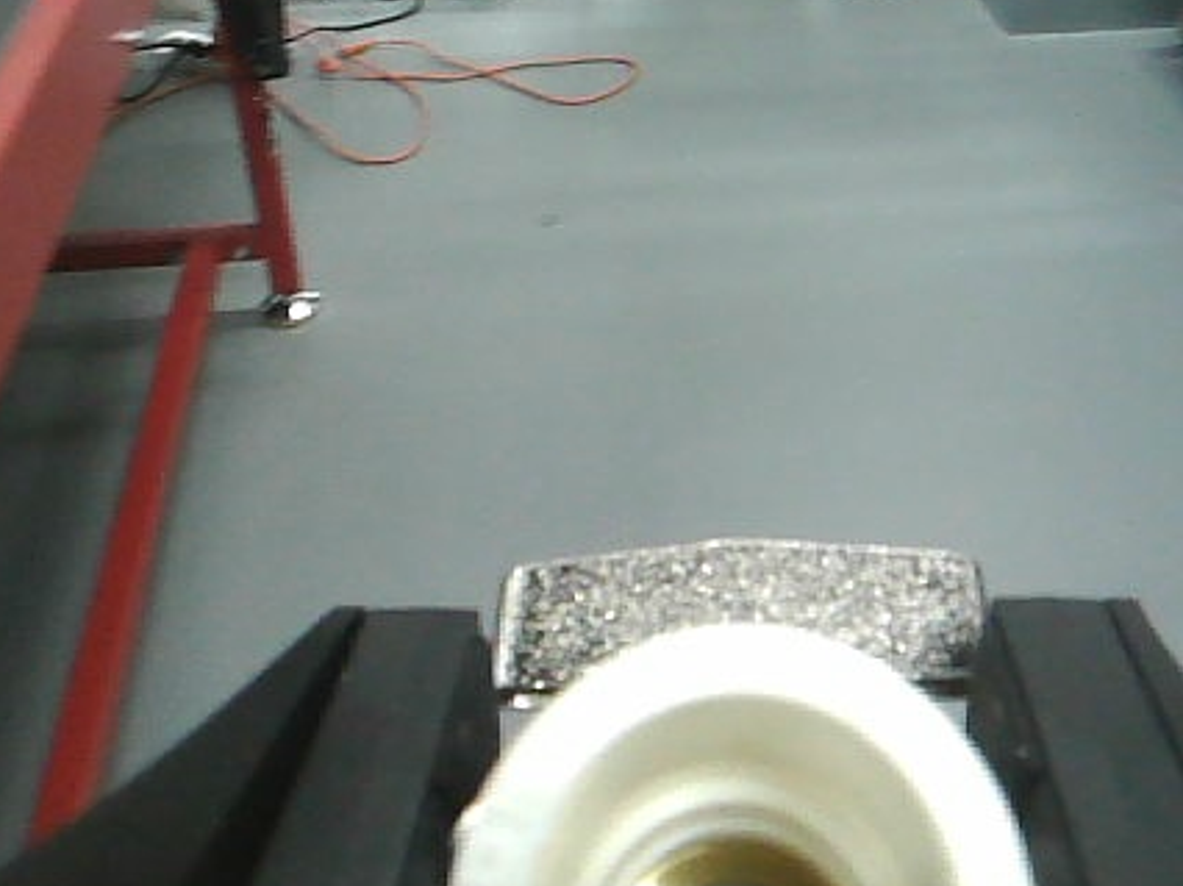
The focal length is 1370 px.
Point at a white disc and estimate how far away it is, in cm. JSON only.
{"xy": [762, 765], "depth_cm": 11.7}
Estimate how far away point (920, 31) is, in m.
2.707
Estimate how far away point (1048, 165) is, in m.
2.343
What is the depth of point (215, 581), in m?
1.571
